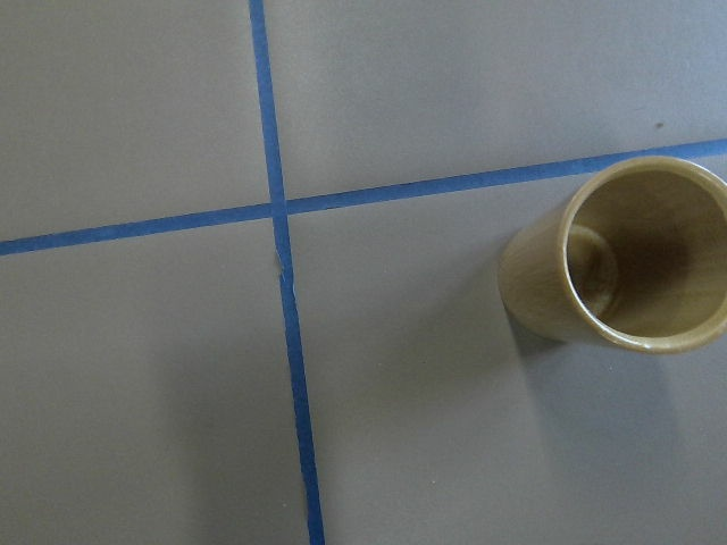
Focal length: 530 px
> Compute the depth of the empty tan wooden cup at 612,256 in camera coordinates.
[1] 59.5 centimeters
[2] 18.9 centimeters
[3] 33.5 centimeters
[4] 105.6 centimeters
3
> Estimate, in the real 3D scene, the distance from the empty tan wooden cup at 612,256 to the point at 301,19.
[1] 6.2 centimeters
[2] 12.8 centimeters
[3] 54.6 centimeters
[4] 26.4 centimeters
4
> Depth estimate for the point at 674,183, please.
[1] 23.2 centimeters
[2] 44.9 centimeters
1
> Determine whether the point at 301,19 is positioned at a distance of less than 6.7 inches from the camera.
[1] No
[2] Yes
1
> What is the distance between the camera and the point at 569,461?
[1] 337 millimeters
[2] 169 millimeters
1
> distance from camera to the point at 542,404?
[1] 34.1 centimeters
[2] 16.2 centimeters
1
